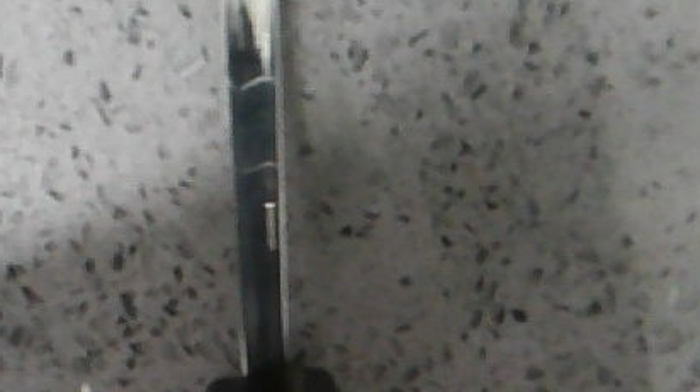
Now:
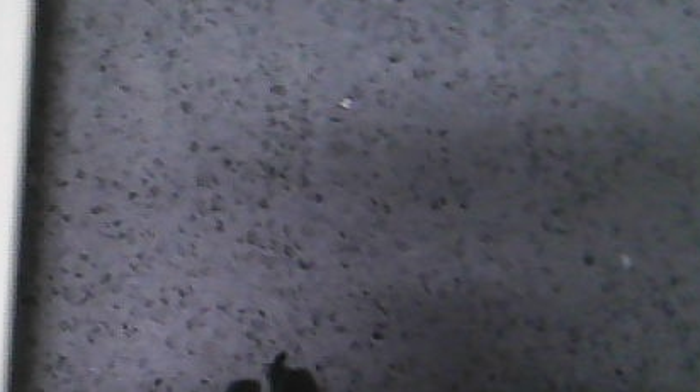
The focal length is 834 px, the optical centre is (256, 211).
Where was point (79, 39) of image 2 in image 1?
out of view
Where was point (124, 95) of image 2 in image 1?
out of view
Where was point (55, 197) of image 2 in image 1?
out of view
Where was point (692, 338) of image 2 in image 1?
out of view
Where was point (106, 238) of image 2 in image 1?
out of view
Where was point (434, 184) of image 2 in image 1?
out of view
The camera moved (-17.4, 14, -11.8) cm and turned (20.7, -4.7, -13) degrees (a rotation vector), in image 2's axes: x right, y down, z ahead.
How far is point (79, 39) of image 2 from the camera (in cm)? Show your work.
In image 1: out of view, so can't triangulate
Depth by eye ≈ 22.6 cm
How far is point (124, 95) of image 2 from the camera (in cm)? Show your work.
In image 1: out of view, so can't triangulate
Depth by eye ≈ 22.3 cm
